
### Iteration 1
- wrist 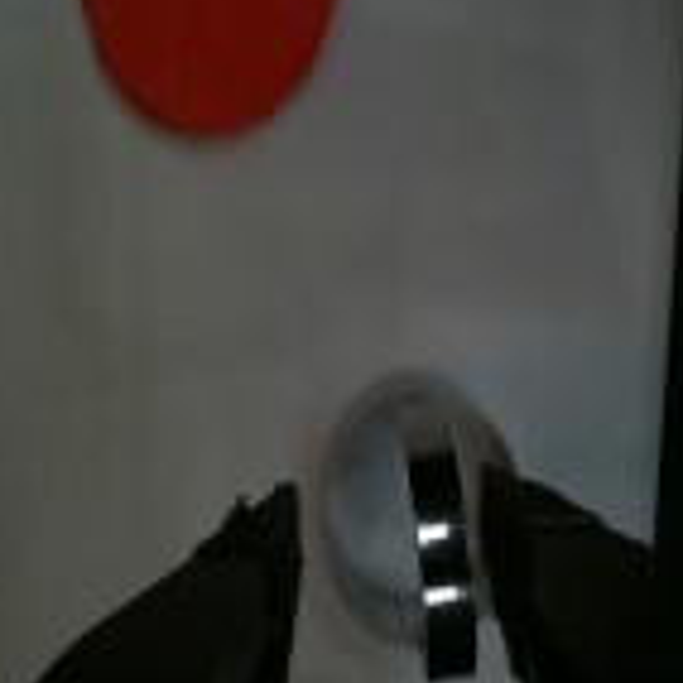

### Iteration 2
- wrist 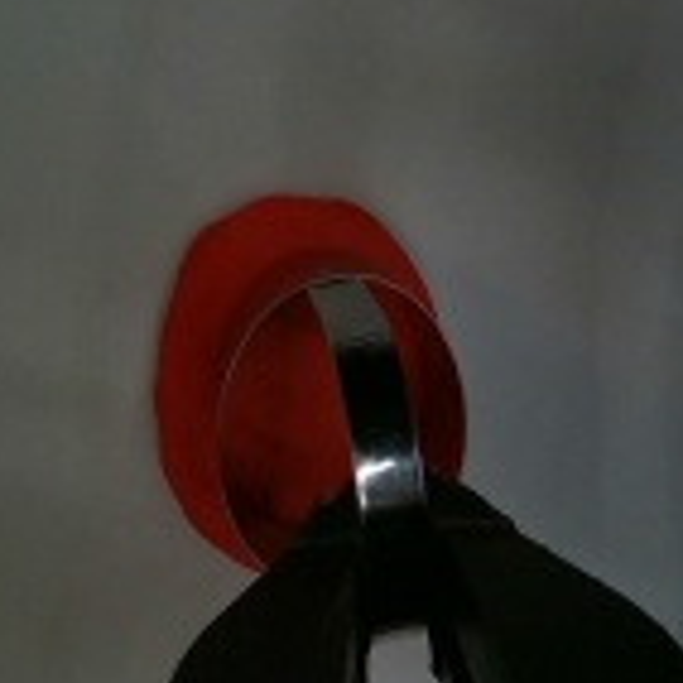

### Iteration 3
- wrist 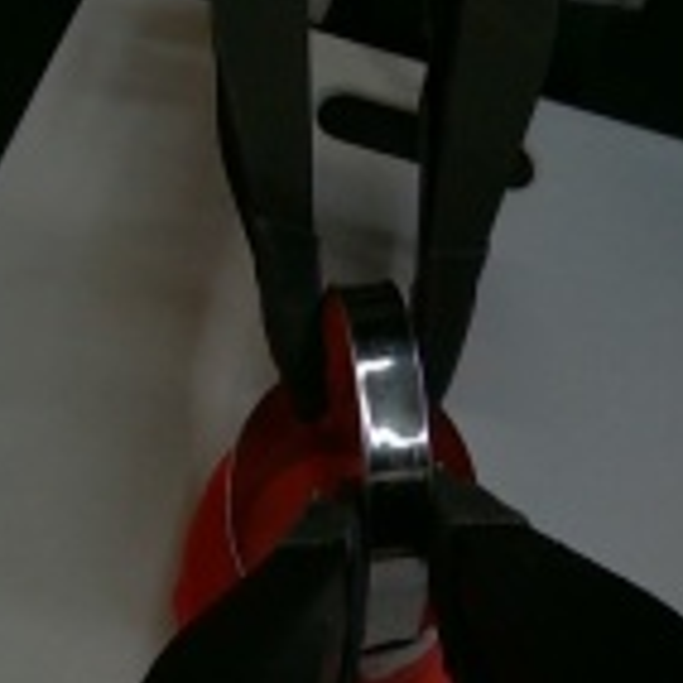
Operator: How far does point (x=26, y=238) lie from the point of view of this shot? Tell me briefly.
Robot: 9.9 inches.
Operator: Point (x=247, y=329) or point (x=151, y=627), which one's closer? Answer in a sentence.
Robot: Point (x=151, y=627) is the nearer one.
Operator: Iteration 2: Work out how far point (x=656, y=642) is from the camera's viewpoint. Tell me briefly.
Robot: Around 3.2 inches.
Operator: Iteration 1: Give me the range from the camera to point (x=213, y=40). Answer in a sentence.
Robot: The depth is 8.8 inches.
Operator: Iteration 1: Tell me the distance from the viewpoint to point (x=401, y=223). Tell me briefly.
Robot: Maybe 9.3 inches.
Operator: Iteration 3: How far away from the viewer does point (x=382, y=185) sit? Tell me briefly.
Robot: Somewhere near 11.0 inches.
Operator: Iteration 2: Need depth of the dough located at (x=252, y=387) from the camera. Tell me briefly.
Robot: 7.5 inches.
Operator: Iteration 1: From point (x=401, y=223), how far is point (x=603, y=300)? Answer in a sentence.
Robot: It's about 2.6 inches.
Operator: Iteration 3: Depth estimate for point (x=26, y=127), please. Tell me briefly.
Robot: 10.8 inches from the camera.
